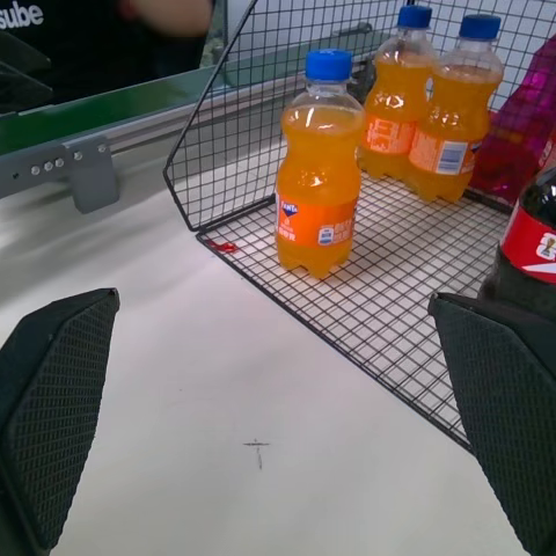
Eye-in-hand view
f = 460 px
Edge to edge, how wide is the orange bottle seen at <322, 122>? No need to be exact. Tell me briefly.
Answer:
Just about 5cm.
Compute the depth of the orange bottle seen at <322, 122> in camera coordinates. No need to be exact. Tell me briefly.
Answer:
It's 29cm away.
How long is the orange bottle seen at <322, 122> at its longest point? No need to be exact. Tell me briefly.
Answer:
16cm, roughly.
